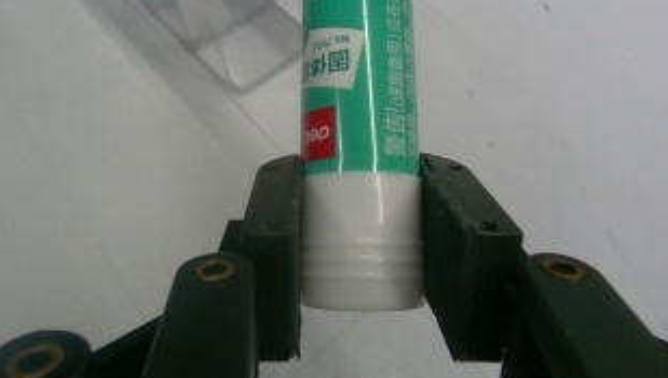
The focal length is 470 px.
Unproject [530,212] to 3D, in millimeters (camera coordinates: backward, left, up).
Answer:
(-217, -89, -11)

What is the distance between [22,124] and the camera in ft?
0.757

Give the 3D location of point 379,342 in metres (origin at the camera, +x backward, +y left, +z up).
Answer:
(-0.190, -0.018, -0.061)

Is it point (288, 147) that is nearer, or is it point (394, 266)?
point (394, 266)

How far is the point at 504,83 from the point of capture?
9.84 inches

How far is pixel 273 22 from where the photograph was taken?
265 millimetres

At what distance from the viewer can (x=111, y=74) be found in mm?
246

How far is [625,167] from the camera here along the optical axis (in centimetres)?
23.0

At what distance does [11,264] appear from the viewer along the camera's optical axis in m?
0.199

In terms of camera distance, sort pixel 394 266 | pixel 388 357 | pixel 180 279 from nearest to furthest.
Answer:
1. pixel 180 279
2. pixel 394 266
3. pixel 388 357

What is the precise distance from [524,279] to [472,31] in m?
0.225

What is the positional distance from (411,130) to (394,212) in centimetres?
1.8

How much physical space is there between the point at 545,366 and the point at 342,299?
3.6 centimetres

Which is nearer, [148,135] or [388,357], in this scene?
[388,357]

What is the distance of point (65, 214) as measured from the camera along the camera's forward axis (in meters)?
0.210

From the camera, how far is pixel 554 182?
22.4cm

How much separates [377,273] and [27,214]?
0.191 meters

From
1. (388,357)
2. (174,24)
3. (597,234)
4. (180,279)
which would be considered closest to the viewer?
(180,279)

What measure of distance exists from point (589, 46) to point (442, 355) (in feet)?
0.629

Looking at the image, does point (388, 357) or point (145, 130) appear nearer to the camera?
point (388, 357)

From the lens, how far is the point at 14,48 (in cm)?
25.3

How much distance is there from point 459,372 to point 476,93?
137 millimetres

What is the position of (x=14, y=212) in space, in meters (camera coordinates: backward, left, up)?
(-0.210, 0.147, -0.011)
